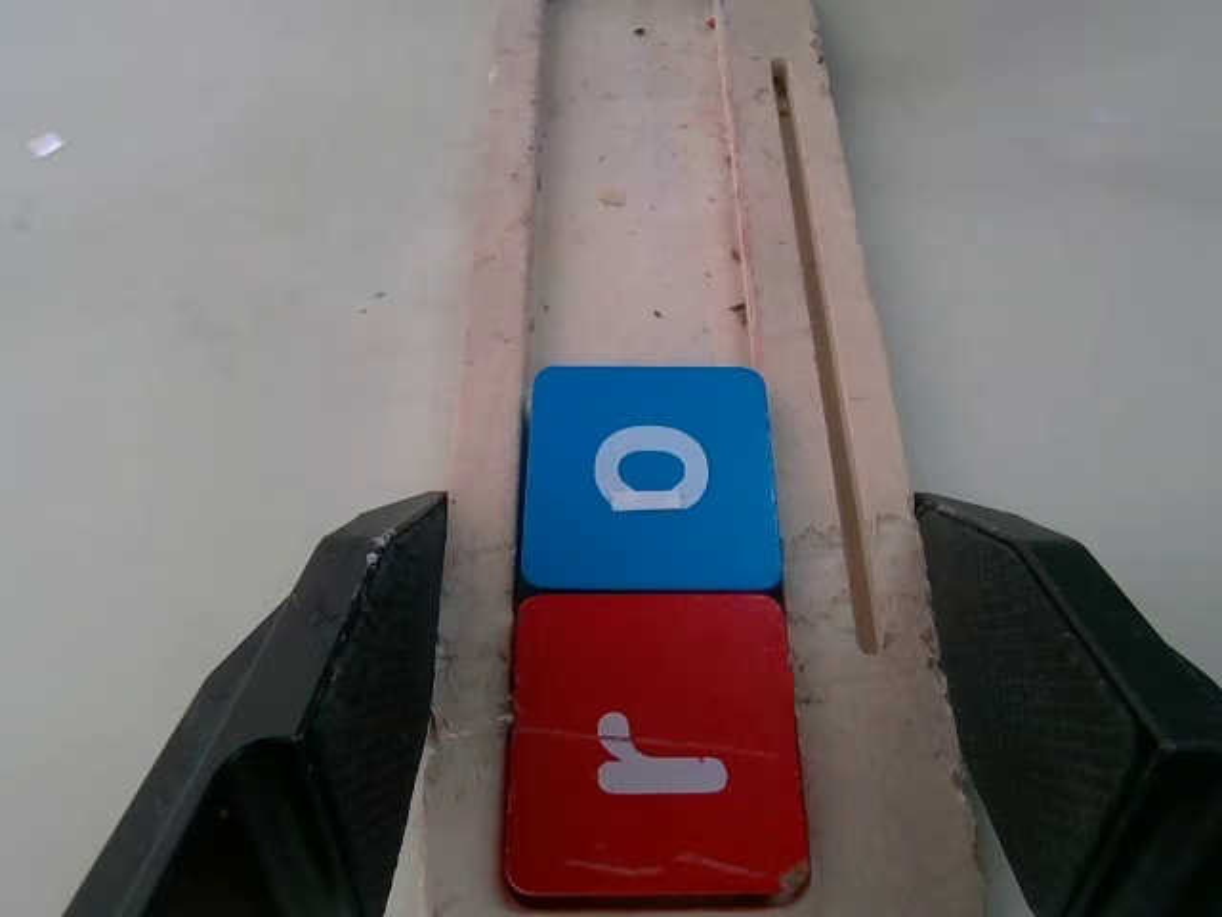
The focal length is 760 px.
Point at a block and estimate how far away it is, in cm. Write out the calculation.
Location: (652, 491)
Opposite edges: (526, 479), (772, 479)
Span in pixels = 772 - 526 = 246 px
Physical span ≈ 3.1 cm
Depth = focal length × physical span / span in pixels = 760 × 3.1 / 246 = 9.6 cm
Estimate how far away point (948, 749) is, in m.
0.084
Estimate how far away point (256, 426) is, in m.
0.106
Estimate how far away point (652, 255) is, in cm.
11.9
